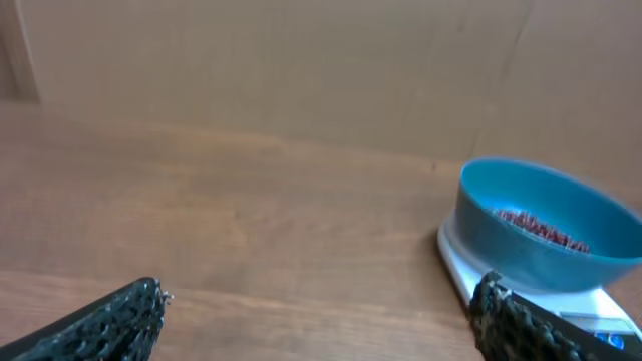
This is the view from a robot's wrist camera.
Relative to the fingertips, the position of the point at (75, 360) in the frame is lower.
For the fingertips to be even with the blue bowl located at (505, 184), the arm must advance 28.5 centimeters.
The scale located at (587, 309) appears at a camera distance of 30.8 centimeters.
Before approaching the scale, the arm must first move 25.4 centimeters right and 17.3 centimeters down.
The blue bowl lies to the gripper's right.
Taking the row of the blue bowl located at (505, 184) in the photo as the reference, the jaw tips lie below it.
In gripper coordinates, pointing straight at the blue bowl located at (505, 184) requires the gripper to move down.
